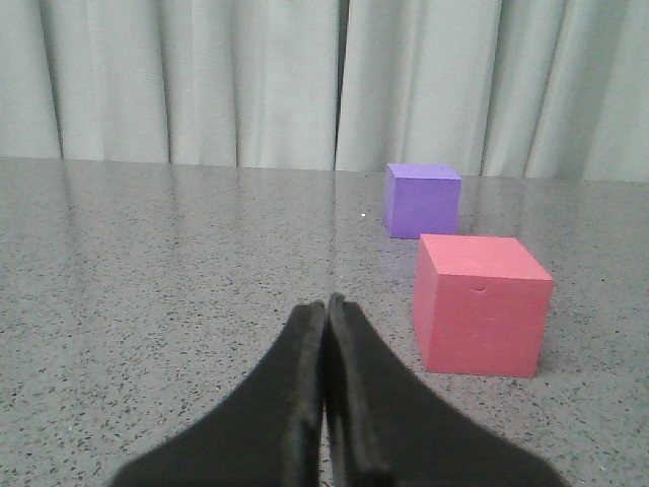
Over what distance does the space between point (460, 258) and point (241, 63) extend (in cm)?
51.6

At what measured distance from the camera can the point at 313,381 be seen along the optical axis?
8.4cm

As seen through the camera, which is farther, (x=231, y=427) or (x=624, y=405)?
(x=624, y=405)

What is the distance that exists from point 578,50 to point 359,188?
34.6 cm

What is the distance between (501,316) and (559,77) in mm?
527

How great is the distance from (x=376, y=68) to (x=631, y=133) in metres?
0.376

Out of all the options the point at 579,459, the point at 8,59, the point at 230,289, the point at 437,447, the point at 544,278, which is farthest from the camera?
the point at 8,59

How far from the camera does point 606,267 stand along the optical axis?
426 millimetres

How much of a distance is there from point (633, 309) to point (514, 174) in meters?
0.399

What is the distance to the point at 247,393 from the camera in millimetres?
78

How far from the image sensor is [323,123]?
70.9cm

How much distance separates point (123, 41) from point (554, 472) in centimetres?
72.1

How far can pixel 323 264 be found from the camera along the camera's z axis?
410mm

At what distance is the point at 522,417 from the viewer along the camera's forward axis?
245 mm

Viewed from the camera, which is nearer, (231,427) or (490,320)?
(231,427)

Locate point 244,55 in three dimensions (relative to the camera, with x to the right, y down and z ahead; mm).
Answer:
(-111, -228, 688)

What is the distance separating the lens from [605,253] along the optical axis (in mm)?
457

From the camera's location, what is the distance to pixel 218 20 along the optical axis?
0.659 meters

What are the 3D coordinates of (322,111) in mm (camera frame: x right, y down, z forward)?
(-3, -155, 703)

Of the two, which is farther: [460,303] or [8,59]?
[8,59]

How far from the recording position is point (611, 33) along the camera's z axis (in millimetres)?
666

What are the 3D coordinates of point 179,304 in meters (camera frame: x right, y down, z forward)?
(-0.099, 0.057, 0.338)

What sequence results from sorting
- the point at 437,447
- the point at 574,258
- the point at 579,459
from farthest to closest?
the point at 574,258
the point at 579,459
the point at 437,447
